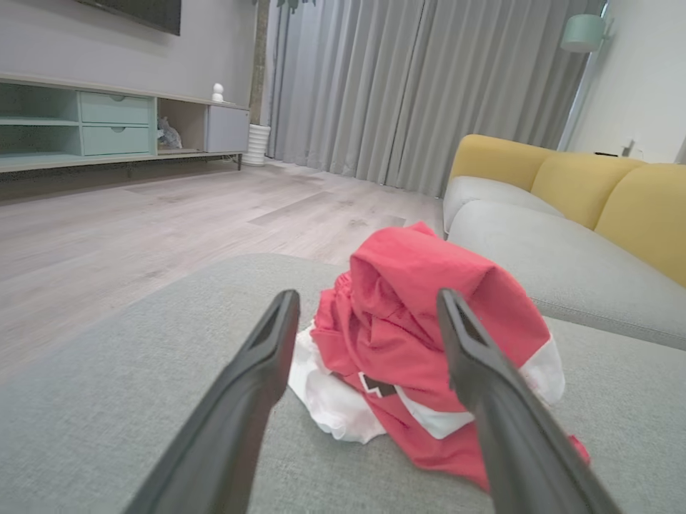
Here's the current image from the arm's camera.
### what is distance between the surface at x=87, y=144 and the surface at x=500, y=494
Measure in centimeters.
210.8 cm.

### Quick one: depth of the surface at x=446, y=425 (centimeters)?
19.2 cm.

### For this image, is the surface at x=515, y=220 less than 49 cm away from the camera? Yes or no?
No.

